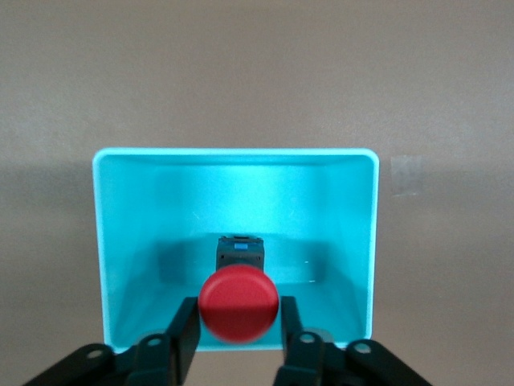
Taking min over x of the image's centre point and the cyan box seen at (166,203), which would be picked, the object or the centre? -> the object
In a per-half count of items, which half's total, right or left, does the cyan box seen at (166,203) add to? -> left
